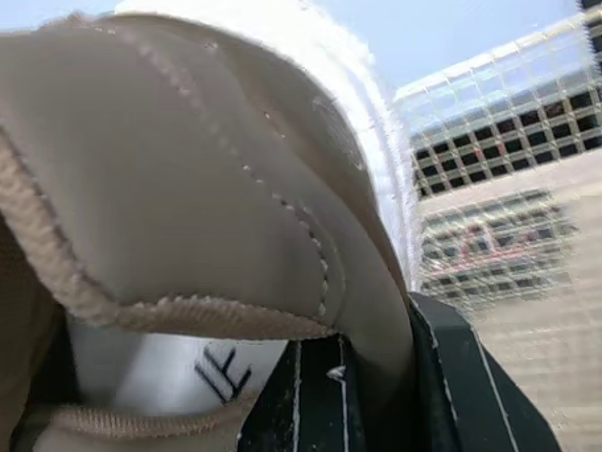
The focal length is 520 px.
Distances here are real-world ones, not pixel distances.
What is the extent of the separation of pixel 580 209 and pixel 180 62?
48.4 cm

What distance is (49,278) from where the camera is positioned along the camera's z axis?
5.5 cm

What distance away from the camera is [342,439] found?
5.8cm

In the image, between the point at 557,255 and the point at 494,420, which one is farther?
the point at 557,255

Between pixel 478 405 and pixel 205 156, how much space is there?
4.5 centimetres

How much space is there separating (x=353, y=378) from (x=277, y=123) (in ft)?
0.123

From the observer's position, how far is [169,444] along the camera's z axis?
0.096 metres

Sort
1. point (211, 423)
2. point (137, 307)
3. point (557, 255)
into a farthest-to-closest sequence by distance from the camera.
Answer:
1. point (557, 255)
2. point (211, 423)
3. point (137, 307)

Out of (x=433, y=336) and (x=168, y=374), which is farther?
(x=168, y=374)

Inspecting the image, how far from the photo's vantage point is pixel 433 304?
80 mm

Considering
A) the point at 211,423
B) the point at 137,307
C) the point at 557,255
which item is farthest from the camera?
the point at 557,255

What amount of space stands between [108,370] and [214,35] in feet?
0.221

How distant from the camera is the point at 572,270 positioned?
0.421m

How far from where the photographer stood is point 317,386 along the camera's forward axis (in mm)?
63

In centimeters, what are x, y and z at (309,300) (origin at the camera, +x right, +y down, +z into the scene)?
(0.1, 0.9, 6.4)

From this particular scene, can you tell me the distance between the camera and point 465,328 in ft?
0.239

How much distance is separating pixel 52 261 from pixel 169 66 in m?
0.028

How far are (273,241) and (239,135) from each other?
0.048 feet

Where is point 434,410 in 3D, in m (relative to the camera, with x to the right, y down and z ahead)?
(0.017, 0.023, 0.063)

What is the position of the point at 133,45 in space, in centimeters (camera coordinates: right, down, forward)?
(-2.1, -2.3, 6.7)

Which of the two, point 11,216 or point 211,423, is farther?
point 211,423

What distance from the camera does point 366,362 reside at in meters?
0.070

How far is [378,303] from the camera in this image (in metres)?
0.070
